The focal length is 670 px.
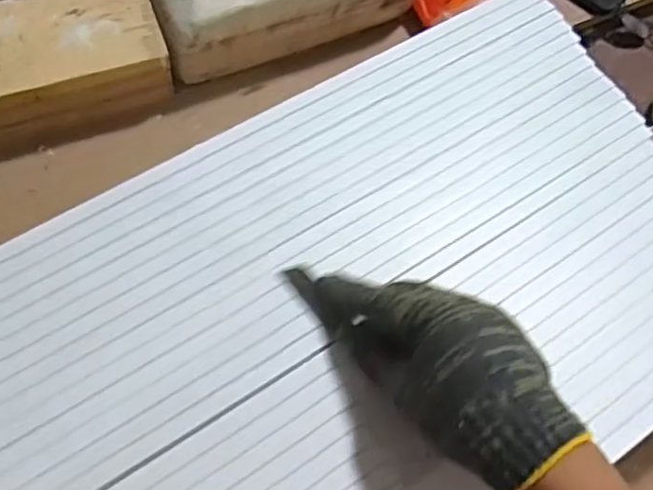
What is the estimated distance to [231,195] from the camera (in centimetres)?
47.2

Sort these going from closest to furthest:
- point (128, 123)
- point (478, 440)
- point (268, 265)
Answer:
point (478, 440), point (268, 265), point (128, 123)

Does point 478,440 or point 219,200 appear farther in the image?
point 219,200

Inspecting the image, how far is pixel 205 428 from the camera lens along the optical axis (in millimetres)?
409

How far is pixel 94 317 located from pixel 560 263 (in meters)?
0.315

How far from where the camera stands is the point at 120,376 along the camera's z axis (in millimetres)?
416

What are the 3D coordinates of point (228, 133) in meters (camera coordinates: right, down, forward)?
(-0.075, -0.083, 0.492)

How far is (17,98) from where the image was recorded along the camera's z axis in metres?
0.562

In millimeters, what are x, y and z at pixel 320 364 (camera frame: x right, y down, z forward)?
(-6, 74, 427)

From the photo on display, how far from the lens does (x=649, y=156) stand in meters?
0.530

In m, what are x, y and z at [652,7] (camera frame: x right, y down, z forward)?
(0.364, -0.271, 0.796)

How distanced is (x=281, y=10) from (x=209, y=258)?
27.9 cm

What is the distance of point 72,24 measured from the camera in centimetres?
58.9

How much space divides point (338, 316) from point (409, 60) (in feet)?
0.767

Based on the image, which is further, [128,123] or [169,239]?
[128,123]

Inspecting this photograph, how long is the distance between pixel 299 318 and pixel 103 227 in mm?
150

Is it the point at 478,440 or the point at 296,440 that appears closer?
the point at 478,440

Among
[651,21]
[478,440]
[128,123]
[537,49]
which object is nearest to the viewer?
[478,440]

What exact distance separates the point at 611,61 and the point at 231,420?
1.967 ft

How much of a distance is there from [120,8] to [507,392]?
477mm

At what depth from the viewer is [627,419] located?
17.41 inches

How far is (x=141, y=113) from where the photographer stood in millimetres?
635

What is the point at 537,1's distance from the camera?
0.591m
